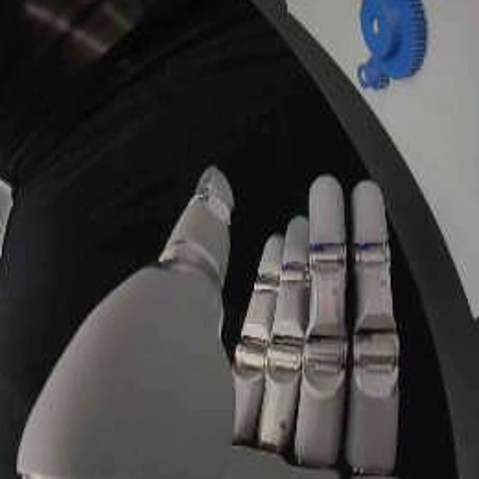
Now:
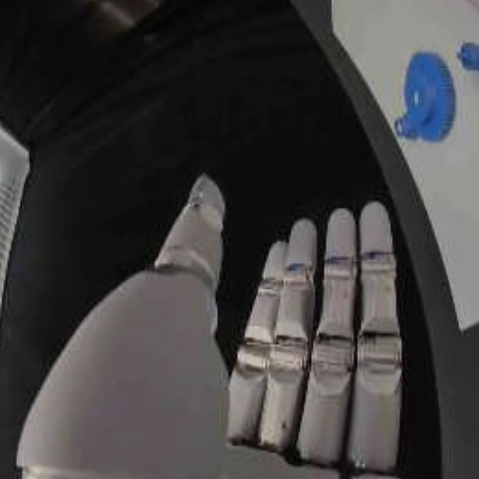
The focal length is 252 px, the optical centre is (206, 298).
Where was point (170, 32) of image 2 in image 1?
[143, 55]
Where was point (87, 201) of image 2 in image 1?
[66, 232]
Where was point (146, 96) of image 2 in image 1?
[121, 121]
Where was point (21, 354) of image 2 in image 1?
[7, 392]
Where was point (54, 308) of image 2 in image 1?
[37, 343]
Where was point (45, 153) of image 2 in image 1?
[27, 187]
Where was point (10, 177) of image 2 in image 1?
out of view
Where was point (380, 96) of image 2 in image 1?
[342, 58]
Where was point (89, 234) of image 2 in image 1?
[68, 265]
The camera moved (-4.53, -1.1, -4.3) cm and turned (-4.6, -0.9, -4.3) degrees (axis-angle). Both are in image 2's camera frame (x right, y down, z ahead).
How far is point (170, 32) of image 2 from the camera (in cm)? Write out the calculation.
Same point in image 1: (143, 55)
Lens distortion: too large to triangulate
Estimated depth ≈ 101.7 cm
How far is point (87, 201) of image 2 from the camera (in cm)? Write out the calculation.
Same point in image 1: (66, 232)
Lens distortion: too large to triangulate
Estimated depth ≈ 104.1 cm
